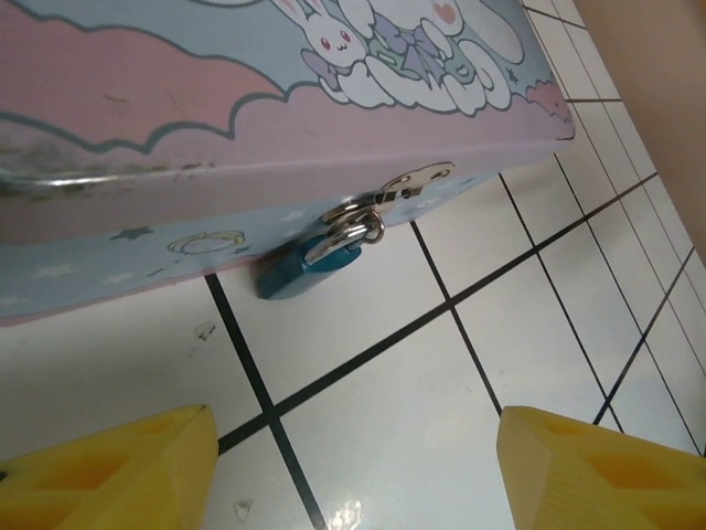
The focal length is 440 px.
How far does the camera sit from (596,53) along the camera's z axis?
0.530 meters

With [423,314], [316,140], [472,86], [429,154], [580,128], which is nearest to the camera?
[316,140]

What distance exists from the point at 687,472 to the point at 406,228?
0.460 feet

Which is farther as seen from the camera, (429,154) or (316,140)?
(429,154)

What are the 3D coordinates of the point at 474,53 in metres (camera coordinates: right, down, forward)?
(0.033, -0.057, 0.115)

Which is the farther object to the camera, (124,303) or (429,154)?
(124,303)

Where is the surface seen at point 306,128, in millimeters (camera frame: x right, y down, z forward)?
(-7, -21, 66)

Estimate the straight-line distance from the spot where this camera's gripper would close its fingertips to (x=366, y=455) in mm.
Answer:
56

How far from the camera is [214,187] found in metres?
0.058

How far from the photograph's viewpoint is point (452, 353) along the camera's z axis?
18.5 centimetres

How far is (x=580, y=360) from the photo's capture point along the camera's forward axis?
0.834ft

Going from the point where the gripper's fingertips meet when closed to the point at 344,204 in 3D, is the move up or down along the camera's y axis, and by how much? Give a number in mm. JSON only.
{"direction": "up", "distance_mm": 49}

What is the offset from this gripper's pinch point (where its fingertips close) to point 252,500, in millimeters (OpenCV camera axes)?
(-28, 28, 22)

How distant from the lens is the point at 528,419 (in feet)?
0.269

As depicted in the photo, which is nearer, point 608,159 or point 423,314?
point 423,314

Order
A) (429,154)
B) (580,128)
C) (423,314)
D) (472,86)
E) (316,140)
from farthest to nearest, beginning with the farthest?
1. (580,128)
2. (423,314)
3. (472,86)
4. (429,154)
5. (316,140)

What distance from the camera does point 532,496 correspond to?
0.254 ft

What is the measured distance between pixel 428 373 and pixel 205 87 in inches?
5.58

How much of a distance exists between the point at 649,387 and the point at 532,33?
0.882 feet

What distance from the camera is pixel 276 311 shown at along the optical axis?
5.48 inches

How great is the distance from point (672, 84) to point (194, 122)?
26.39 inches

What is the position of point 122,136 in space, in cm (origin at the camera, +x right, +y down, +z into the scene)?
(-2.5, -1.4, 4.8)

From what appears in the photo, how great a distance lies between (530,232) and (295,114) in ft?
0.764

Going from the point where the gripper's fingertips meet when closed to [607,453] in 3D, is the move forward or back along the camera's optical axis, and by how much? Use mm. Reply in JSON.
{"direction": "back", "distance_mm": 23}

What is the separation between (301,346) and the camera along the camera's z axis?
0.141 metres

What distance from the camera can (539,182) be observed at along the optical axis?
0.300 m

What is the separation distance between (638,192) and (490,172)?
40.8cm
